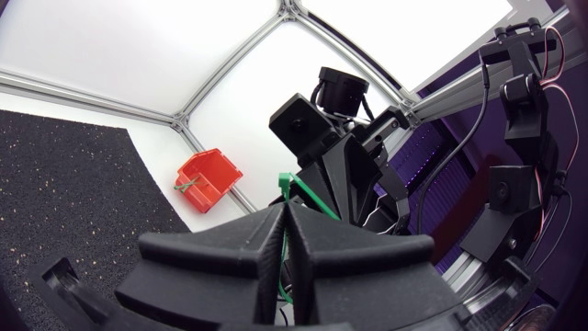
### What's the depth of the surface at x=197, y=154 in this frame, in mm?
Maybe 584mm.

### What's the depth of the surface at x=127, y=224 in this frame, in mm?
Maybe 306mm.

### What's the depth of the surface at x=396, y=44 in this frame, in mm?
Maybe 540mm.

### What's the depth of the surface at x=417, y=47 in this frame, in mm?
Maybe 470mm.

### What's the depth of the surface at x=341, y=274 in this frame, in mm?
Maybe 37mm.

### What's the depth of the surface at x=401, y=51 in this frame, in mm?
Maybe 547mm.

